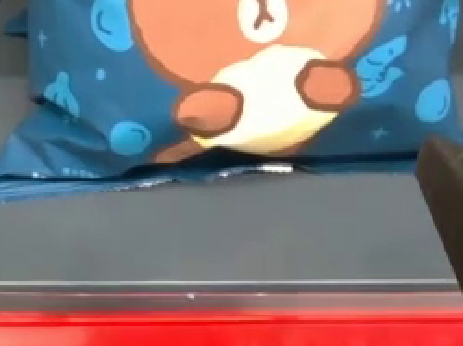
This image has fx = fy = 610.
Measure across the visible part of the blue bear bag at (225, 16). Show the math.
Actual size ≈ 17.1 cm
Endpoints: (26, 19), (458, 14)
Apparent size = sqrt((458 - 26)^2 + (19 - 14)^2) = 432 px
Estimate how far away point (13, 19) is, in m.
0.361
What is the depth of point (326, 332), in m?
0.211
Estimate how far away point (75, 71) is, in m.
0.221
